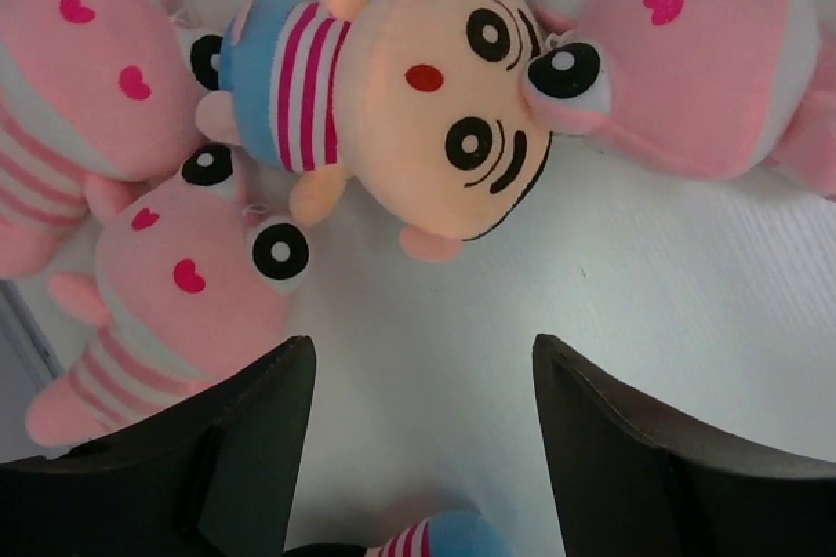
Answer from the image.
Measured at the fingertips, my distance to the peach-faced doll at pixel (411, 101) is 5 in.
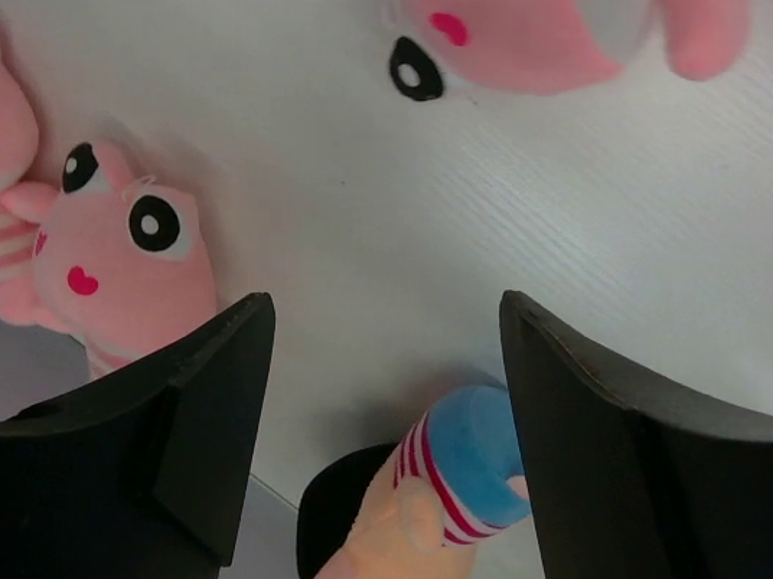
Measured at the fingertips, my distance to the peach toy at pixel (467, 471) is 7 in.
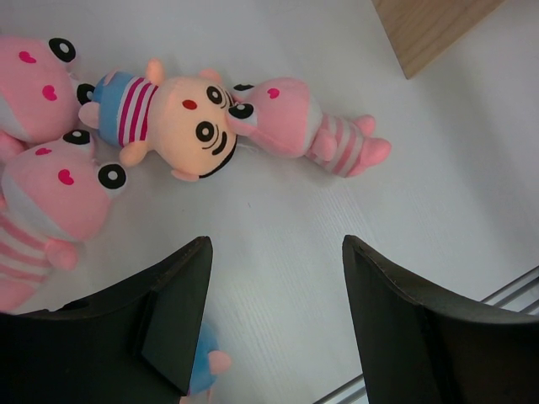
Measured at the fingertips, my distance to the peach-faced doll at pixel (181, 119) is 10 in.
